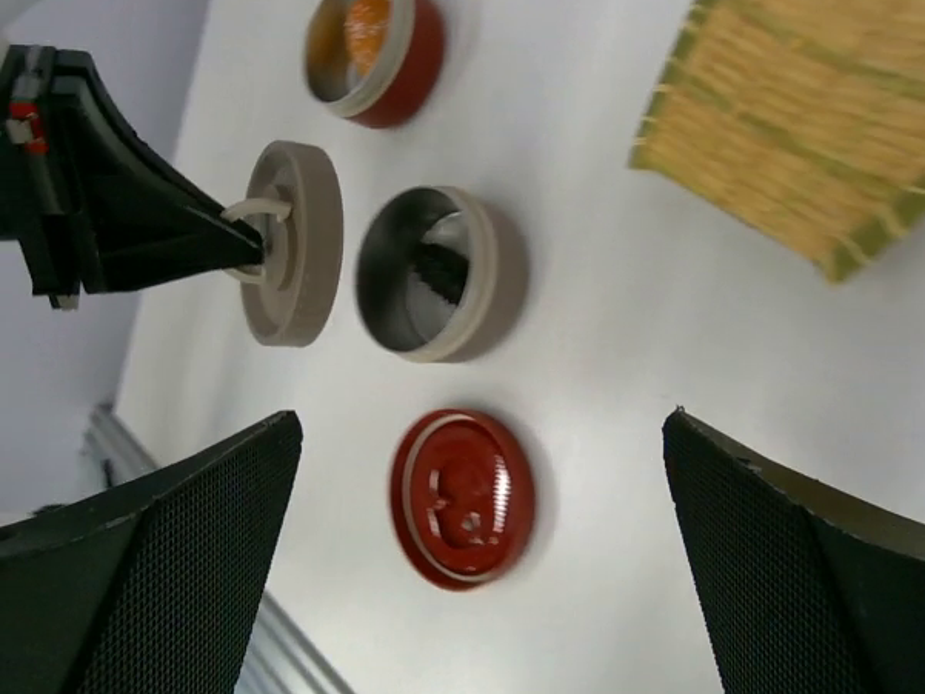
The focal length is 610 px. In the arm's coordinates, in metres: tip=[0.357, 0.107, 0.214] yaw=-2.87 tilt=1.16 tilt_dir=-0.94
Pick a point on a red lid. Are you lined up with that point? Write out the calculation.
Red lid: pixel (459, 479)
Going straight down, the gripper lands at: (728, 430)
Gap right in the image: about -0.178 m
Gap up in the image: about -0.032 m
Image right, in the arm's axes = (cos(yaw), sin(yaw)) = (cos(-2.87), sin(-2.87)) = (-0.963, -0.268)
Image up, in the arm's axes = (-sin(yaw), cos(yaw)) = (0.268, -0.963)
Move = gap right * image right + gap up * image up = -0.178 * (-0.963, -0.268) + (-0.032) * (0.268, -0.963) = (0.163, 0.079) m
Target = tip + move = (0.357, 0.107) + (0.163, 0.079) = (0.520, 0.186) m
Distance to move = sqrt(0.163^2 + 0.079^2) = 0.181 m
Lined up (within 0.02 m)? 0.181 >= 0.02, so no
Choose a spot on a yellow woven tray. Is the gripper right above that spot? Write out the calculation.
Yellow woven tray: pixel (819, 103)
Going straight down, the gripper lands at: (728, 430)
Gap right in the image: about 0.057 m
Gap up in the image: about 0.152 m
Image right, in the arm's axes = (cos(yaw), sin(yaw)) = (cos(-2.87), sin(-2.87)) = (-0.963, -0.268)
Image up, in the arm's axes = (-sin(yaw), cos(yaw)) = (0.268, -0.963)
Move = gap right * image right + gap up * image up = 0.057 * (-0.963, -0.268) + 0.152 * (0.268, -0.963) = (-0.014, -0.162) m
Target = tip + move = (0.357, 0.107) + (-0.014, -0.162) = (0.343, -0.055) m
Distance to move = sqrt((-0.014)^2 + (-0.162)^2) = 0.163 m
Lined up (within 0.02 m)? 0.163 >= 0.02, so no
